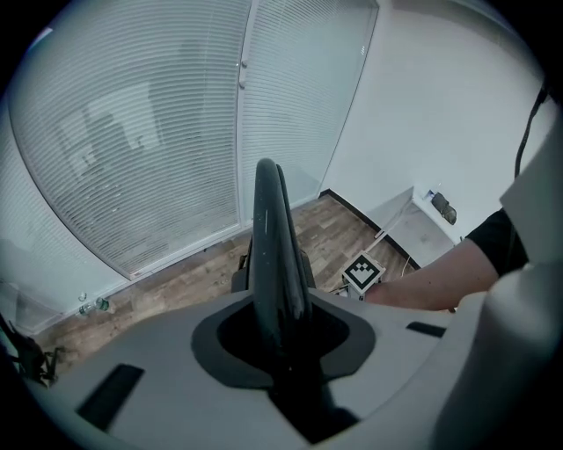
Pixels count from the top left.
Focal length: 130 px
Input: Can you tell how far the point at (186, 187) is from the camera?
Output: 68.3 cm.
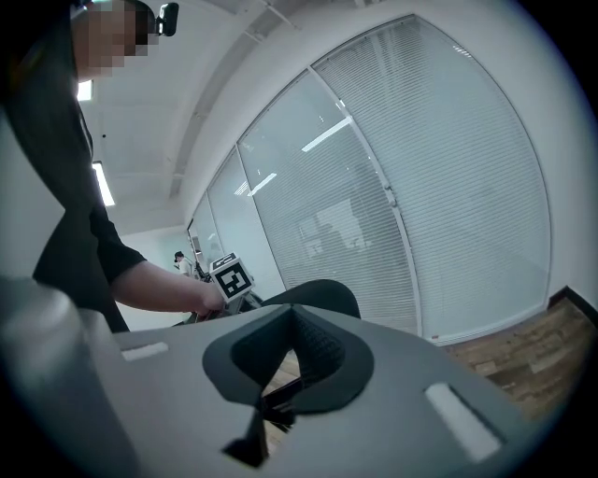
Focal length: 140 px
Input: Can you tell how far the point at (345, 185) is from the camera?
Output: 91.0 cm.
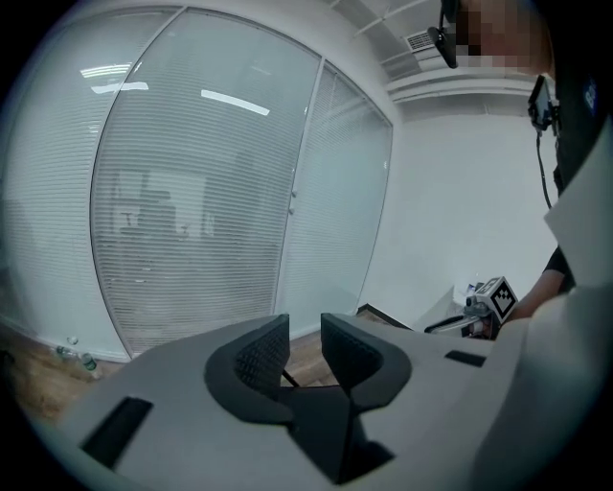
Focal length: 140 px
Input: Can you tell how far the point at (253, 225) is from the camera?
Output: 81.0 cm.
